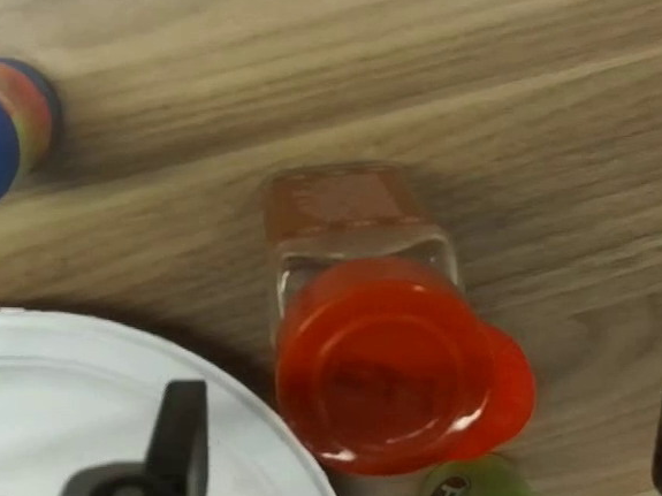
1. How much farther than the red-capped spice jar near (382, 371) is the spot at (256, 15) from the camera? Tell me briefly.
Roughly 8.0 cm farther from the camera.
2. How much farther than the spot at (302, 386) is the spot at (230, 386) from the camera? Tell me briefly.
Roughly 9.3 cm farther from the camera.
3. Now find how far the red ball near (511, 394) is from the white plate near (31, 371). Tell me briefly.
Roughly 15.0 cm in a straight line.
